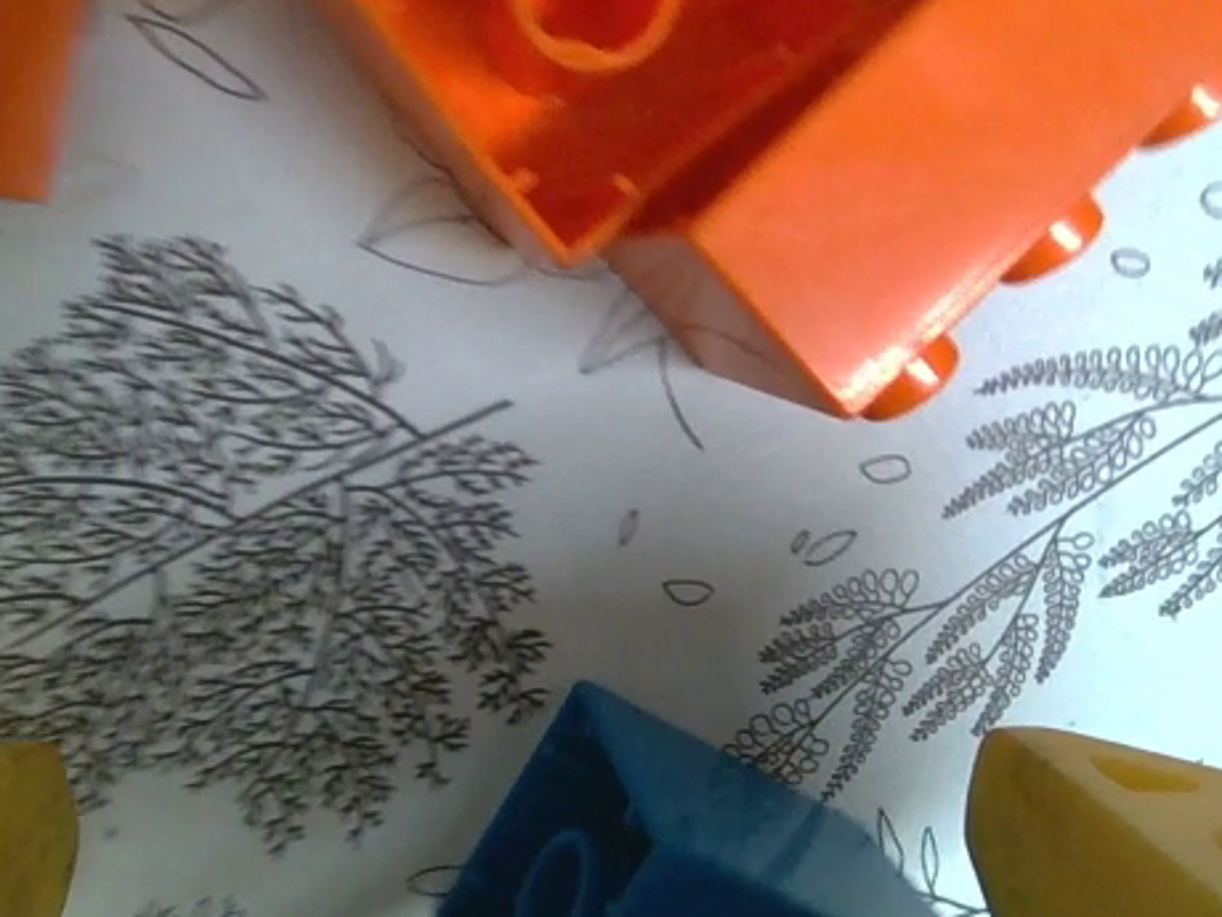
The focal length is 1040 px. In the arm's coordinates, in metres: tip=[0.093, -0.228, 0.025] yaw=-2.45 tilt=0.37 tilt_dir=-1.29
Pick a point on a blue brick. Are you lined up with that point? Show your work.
Blue brick: at (705, 913)
Spot straight below the gripper: (520, 781)
Offset right in the image ≈ 0.010 m
Offset up in the image ≈ 0.000 m
Image right, in the arm's axes = (cos(yaw), sin(yaw)) = (cos(-2.45), sin(-2.45)) = (-0.770, -0.638)
Image up, in the arm's axes = (-sin(yaw), cos(yaw)) = (0.638, -0.770)
Move = offset right * image right + offset up * image up = 0.010 * (-0.770, -0.638) + 0.000 * (0.638, -0.770) = (-0.008, -0.006) m
New position = tip + move = (0.093, -0.228) + (-0.008, -0.006) = (0.085, -0.234) m
Distance to move = sqrt((-0.008)^2 + (-0.006)^2) = 0.010 m
Lined up (within 0.02 m)? 0.010 < 0.02, so yes
